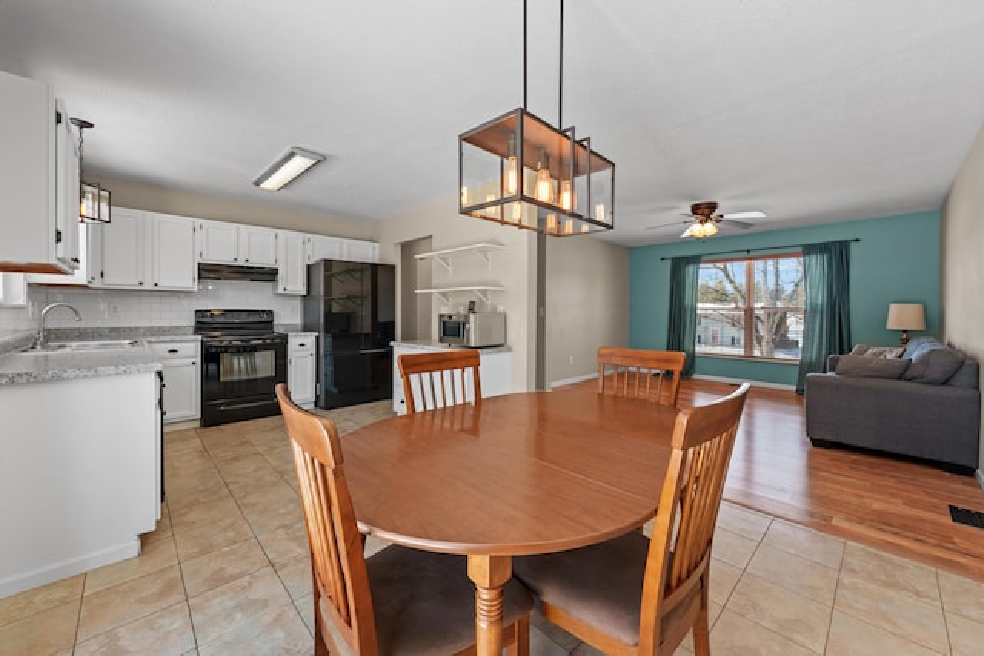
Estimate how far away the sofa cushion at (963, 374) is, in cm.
309.4
